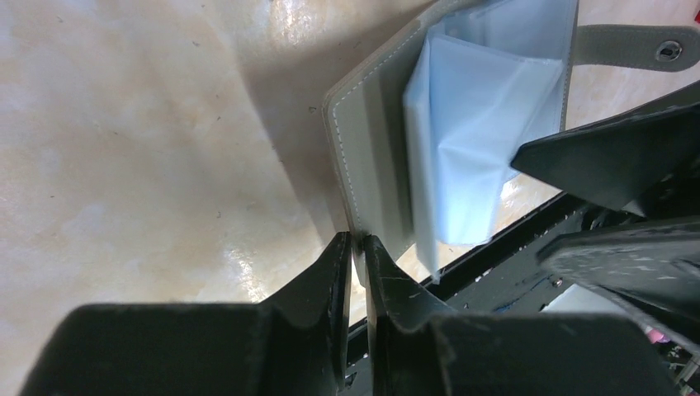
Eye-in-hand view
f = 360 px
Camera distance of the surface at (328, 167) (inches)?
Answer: 6 in
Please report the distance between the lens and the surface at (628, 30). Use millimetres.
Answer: 173 mm
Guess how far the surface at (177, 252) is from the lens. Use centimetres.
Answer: 13 cm
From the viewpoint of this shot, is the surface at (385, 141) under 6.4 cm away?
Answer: nope
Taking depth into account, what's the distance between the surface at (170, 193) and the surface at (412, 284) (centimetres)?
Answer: 9 cm
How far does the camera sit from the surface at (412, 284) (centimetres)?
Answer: 9 cm
